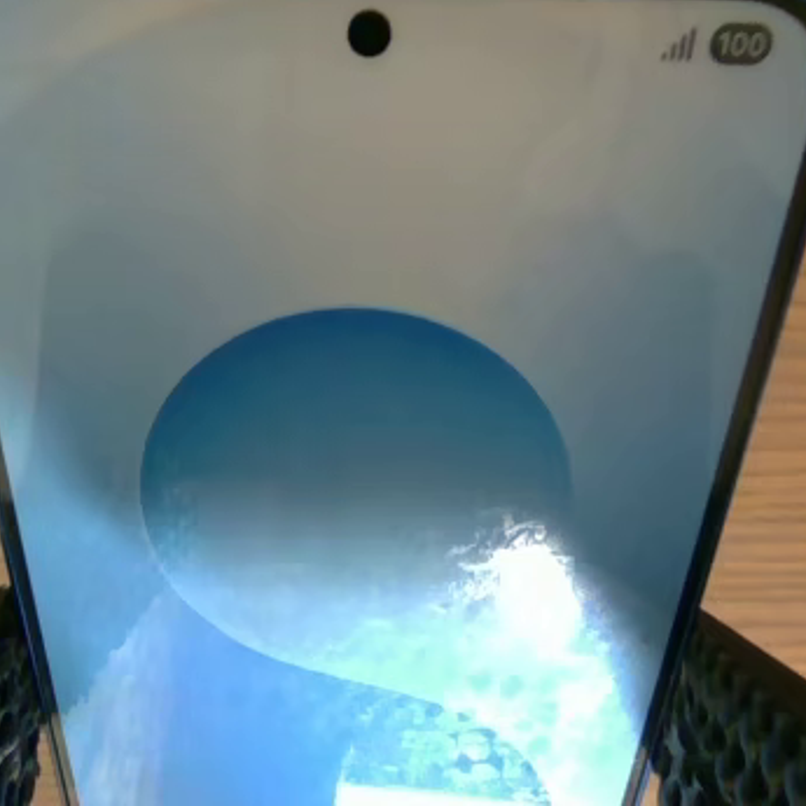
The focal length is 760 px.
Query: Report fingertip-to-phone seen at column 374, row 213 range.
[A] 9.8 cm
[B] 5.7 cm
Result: B
